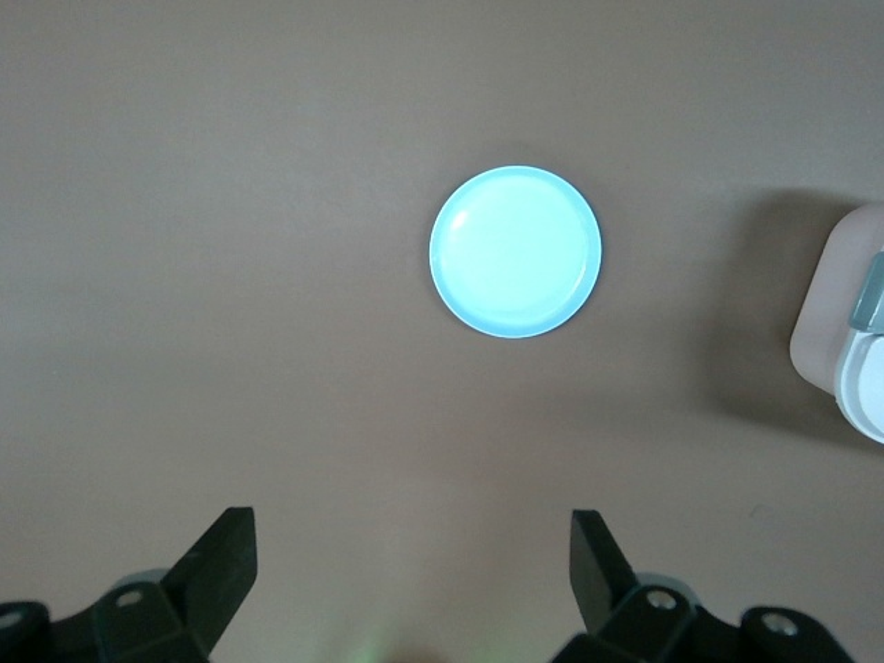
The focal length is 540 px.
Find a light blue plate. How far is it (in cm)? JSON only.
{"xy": [517, 238], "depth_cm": 59.0}
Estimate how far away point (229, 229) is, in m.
0.630
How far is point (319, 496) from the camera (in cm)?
67.6
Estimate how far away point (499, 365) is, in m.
0.625
